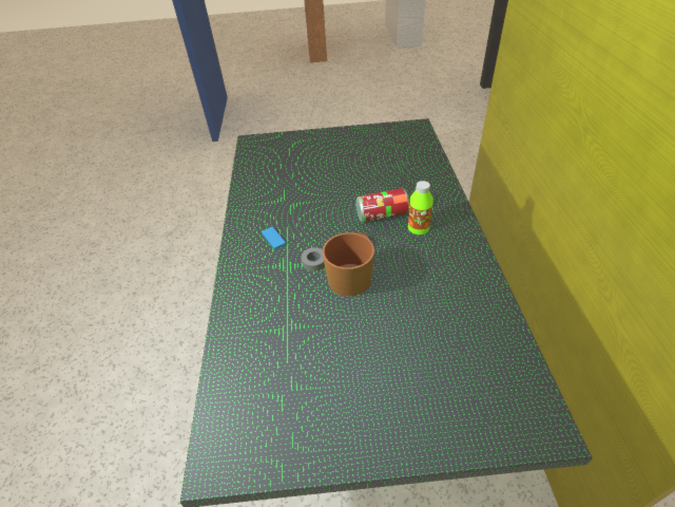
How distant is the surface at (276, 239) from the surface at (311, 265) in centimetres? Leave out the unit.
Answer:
14
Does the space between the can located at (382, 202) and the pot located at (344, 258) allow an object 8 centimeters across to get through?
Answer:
Yes.
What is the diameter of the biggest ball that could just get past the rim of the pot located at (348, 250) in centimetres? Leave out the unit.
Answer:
10
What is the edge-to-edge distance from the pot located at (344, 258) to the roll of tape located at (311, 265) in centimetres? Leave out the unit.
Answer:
2
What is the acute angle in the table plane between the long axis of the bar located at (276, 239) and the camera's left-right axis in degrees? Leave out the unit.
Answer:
58
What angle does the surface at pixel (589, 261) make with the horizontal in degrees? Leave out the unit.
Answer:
90
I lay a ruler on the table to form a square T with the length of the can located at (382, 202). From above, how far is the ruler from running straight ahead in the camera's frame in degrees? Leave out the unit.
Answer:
13
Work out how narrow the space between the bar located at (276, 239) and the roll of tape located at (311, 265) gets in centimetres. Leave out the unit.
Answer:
6
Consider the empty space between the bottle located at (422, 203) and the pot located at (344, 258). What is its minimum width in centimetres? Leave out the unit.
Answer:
16
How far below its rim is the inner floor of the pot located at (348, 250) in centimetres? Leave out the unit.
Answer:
9
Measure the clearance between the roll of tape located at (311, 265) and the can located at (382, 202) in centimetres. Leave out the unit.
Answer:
13
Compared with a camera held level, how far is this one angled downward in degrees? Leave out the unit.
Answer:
45
